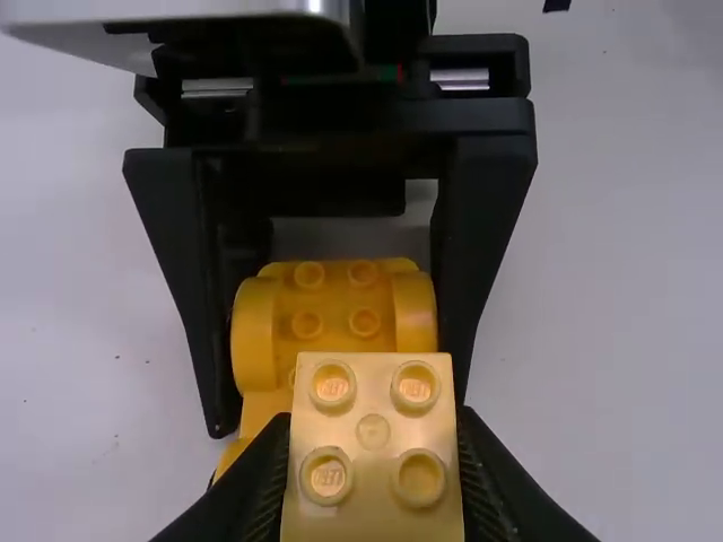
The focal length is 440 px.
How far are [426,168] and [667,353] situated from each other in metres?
0.103

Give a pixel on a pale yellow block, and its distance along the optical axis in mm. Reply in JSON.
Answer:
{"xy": [373, 446], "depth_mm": 84}

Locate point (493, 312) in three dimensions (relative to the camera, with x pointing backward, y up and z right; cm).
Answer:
(-15.3, -1.3, 4.2)

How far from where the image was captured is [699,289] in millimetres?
157

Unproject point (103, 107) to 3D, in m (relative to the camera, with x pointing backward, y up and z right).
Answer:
(-0.210, 0.080, -0.129)

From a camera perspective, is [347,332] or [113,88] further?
[113,88]

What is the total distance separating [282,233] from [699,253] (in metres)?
0.159

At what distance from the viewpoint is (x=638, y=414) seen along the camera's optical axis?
13.5 cm

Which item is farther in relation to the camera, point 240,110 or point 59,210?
point 59,210

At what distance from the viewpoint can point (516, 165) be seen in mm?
100

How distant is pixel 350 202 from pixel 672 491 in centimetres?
13.4

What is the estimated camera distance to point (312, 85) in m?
0.100

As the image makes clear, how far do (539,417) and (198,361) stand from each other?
0.102 meters

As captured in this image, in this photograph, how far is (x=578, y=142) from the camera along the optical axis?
19.5cm

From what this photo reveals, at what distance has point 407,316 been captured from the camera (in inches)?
4.53

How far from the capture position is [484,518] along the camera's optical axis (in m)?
0.066

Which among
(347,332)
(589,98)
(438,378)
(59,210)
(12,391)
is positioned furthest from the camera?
(589,98)

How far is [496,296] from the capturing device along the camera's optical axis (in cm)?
15.6
